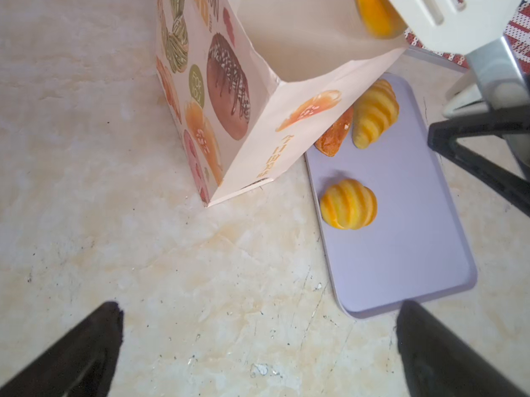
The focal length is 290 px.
What side-to-side motion aligns the claw with the lilac tray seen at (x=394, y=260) in millimeters? Tell me briefly.
Answer:
211mm to the right or so.
Q: lateral offset of the cream paper bag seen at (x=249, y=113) from the end effector's fingertips. [millimeters] Tell me briefly.
Answer:
From here, 4mm to the left.
I'd like to know the vertical offset, gripper frame, from my fingers' line to the cream paper bag. [millimeters] Tell me briefly.
Answer:
28mm up in the tool frame.
How far away along the pointing direction is the cream paper bag from the gripper fingertips in millimeters? Tell me briefly.
Answer:
Approximately 116mm.
